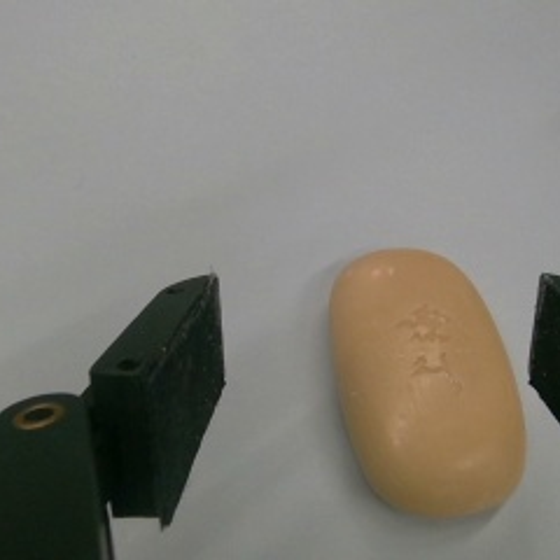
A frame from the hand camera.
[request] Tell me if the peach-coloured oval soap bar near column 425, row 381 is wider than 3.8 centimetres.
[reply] Yes
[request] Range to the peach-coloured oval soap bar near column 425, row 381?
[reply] 6.1 inches
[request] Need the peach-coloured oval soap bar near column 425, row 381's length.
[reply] 3.5 inches
